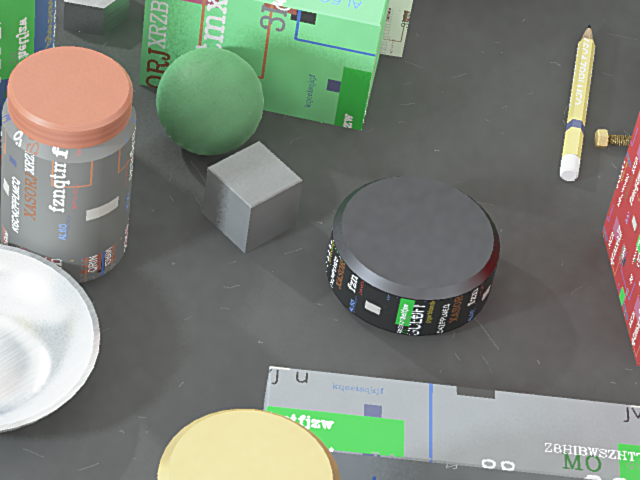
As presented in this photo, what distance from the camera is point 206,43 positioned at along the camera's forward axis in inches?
43.83

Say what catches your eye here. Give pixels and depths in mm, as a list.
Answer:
- ball (209, 101): 1071 mm
- block (252, 196): 1046 mm

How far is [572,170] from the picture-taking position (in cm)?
112.5

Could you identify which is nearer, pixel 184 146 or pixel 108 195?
pixel 108 195

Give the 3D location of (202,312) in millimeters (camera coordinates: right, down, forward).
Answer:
(-58, 36, 1036)

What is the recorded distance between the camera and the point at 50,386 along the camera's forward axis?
0.98 meters

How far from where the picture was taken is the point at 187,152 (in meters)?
1.11

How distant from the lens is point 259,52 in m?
1.11

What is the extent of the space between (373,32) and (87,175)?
0.19 m

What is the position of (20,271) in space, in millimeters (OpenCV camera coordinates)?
(-146, 15, 1014)

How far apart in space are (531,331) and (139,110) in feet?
0.81

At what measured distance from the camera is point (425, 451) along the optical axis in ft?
3.10

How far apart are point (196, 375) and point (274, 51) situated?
19.7cm

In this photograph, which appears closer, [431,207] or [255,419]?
[255,419]

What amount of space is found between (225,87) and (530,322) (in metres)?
0.20

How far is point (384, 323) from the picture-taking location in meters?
1.03

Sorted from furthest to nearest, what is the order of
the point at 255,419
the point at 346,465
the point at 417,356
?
the point at 417,356
the point at 346,465
the point at 255,419

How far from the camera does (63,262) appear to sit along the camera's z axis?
1018 mm
